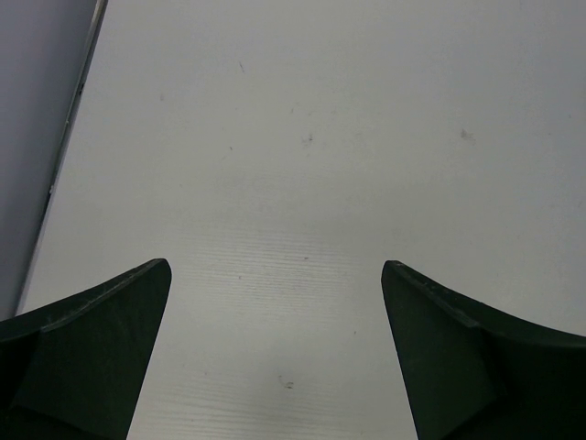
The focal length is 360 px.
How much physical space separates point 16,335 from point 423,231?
38.7cm

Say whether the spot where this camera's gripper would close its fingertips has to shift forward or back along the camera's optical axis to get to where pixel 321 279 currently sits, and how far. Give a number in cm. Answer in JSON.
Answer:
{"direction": "forward", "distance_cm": 23.4}

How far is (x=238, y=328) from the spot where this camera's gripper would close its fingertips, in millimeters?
241

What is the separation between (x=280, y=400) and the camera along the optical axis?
0.352m

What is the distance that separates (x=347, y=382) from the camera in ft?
1.171

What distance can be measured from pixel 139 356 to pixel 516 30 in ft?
1.950

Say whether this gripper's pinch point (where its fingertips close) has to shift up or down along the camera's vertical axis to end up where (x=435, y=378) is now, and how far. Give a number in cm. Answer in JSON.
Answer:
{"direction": "down", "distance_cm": 2.4}

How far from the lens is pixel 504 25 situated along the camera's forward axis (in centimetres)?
48.2

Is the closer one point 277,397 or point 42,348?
point 42,348

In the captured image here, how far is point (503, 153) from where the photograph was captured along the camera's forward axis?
0.428 metres

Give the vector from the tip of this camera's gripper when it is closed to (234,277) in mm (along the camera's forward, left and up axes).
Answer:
(233, 53, -38)

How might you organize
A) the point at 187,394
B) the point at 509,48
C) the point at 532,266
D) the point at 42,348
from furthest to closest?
1. the point at 509,48
2. the point at 532,266
3. the point at 187,394
4. the point at 42,348

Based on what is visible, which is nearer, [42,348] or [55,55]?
[42,348]

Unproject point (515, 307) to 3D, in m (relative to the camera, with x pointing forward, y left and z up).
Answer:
(0.379, -0.242, -0.087)

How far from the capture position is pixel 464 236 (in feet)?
1.308

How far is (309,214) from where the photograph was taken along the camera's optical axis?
0.402 m

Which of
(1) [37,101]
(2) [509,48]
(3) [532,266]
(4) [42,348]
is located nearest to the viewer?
(4) [42,348]

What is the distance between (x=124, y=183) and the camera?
0.409m

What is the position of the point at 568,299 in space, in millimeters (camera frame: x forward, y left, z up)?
(382, -302, -79)

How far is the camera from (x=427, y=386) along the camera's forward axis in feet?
0.334

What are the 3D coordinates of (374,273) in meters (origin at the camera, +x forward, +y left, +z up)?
(0.386, -0.092, -0.051)

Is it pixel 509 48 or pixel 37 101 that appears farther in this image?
pixel 509 48

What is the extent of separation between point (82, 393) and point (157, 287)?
52 millimetres

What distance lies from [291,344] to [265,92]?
0.299 m

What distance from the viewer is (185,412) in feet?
1.139

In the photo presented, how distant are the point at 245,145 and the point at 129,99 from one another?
0.521 feet

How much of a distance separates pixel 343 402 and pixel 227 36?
0.460 metres
